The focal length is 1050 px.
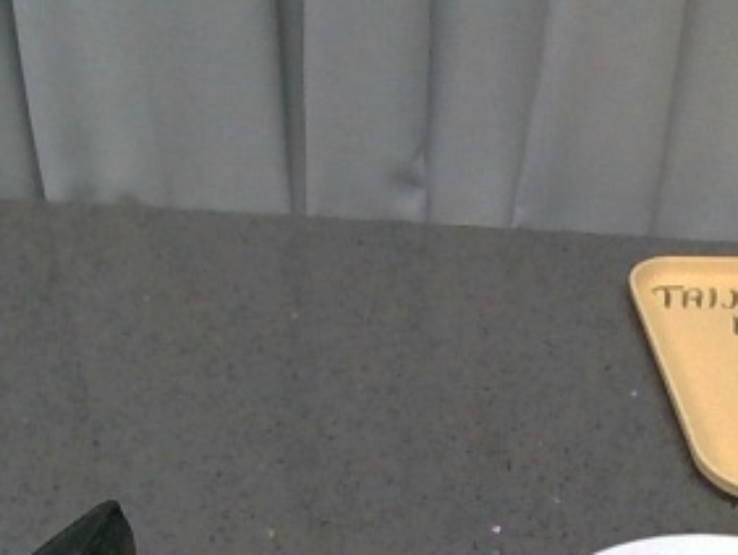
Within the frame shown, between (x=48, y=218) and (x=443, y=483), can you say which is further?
(x=48, y=218)

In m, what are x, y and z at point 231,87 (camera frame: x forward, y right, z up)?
(0.700, -0.088, 0.122)

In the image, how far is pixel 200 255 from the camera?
70.1 cm

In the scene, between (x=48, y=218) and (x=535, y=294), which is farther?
(x=48, y=218)

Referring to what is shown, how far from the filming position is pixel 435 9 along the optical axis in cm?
66.5

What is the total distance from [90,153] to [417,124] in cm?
22.7

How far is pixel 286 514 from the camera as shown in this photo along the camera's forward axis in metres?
0.477

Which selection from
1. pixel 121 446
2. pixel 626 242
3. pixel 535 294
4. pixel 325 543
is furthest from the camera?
pixel 626 242

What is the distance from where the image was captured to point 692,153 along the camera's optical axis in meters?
0.687

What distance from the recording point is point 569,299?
650mm

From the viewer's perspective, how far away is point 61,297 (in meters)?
0.651

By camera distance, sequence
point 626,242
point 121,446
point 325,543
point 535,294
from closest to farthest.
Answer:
point 325,543 → point 121,446 → point 535,294 → point 626,242

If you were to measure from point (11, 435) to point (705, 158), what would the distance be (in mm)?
459

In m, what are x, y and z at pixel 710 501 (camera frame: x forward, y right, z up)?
(0.484, 0.164, -0.107)

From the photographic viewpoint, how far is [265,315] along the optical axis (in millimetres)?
633

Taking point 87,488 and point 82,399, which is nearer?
point 87,488

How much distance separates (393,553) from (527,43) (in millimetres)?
357

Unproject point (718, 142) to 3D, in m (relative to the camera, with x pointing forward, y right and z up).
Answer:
(0.682, 0.232, 0.089)

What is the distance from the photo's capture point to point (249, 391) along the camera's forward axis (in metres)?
0.564

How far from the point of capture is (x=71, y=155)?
2.448ft

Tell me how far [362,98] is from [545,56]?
0.396 ft

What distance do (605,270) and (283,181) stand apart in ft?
0.747

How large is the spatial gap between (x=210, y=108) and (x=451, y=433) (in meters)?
0.299
